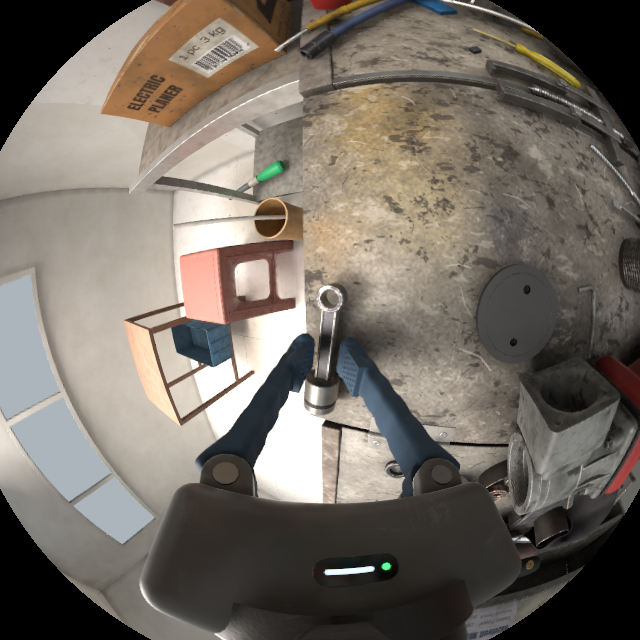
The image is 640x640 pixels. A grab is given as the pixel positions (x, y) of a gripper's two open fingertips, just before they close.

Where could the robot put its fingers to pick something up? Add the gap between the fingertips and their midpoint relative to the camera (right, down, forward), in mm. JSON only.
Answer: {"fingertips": [[470, 342], [555, 289]], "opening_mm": 87, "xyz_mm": [146, -3, 115]}

